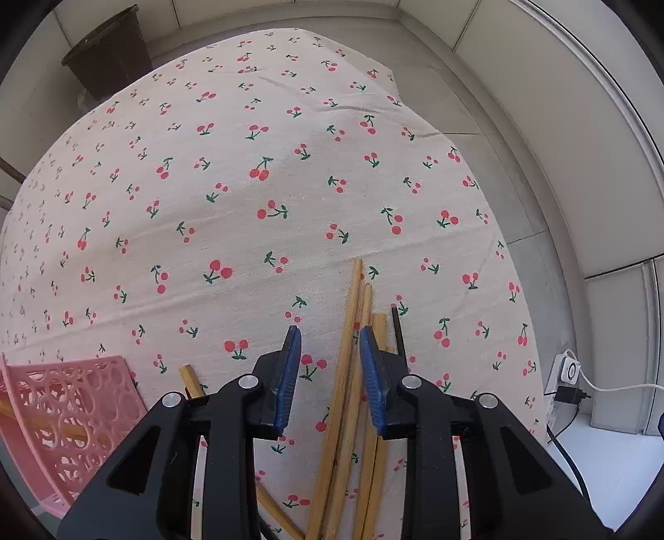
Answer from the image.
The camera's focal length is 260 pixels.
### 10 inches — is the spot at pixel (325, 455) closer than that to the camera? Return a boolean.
true

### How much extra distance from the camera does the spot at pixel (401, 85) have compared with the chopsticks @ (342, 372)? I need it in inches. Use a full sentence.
The distance from the camera to the spot at pixel (401, 85) minus the distance to the chopsticks @ (342, 372) comes out to 15.9 inches.

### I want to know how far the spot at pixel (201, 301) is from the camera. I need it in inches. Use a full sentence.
The spot at pixel (201, 301) lies at roughly 5.3 inches from the camera.

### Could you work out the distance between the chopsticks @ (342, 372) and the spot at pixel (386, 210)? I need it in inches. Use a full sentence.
Going straight from the chopsticks @ (342, 372) to the spot at pixel (386, 210) covers 4.0 inches.

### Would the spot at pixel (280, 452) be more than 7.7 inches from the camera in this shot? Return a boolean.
false

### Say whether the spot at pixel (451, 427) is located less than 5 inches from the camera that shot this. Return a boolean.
true

